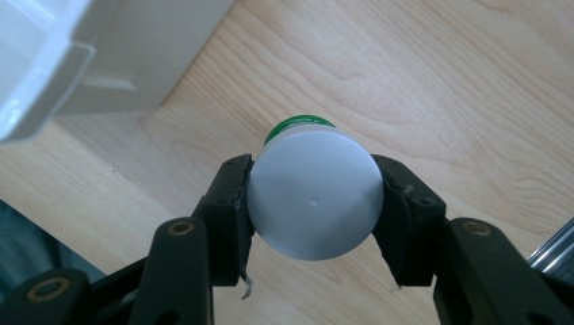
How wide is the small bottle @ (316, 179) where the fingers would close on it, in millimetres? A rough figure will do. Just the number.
40
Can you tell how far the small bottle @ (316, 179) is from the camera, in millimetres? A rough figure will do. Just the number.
85
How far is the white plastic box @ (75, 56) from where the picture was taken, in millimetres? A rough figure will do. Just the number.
94
